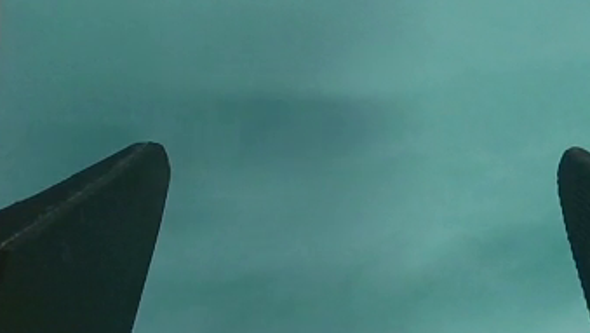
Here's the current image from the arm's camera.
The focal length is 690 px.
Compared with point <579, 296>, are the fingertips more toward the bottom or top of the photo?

top

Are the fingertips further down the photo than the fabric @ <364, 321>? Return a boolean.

false

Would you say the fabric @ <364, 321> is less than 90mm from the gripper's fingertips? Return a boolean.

true

